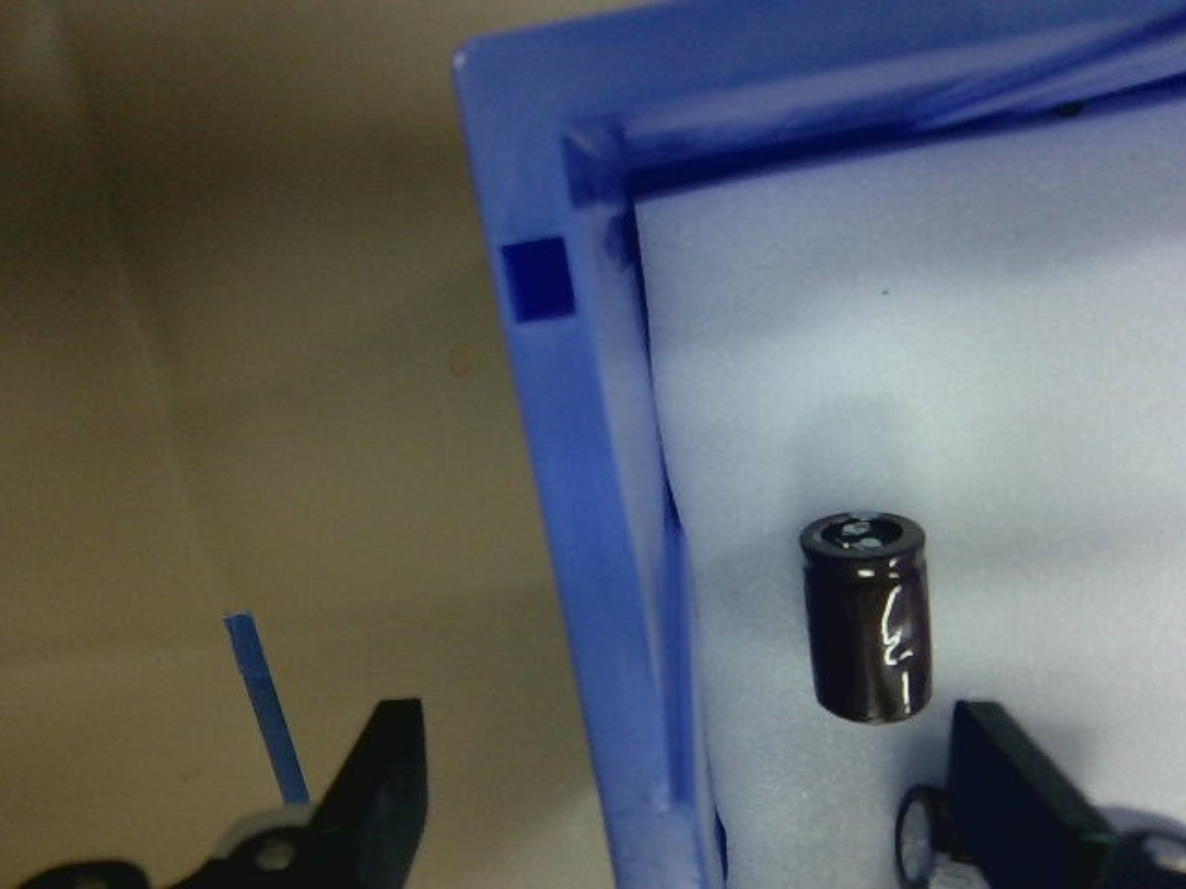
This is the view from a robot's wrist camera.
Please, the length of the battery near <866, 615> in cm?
5.0

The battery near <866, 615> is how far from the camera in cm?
19.7

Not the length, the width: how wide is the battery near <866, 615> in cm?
2.7

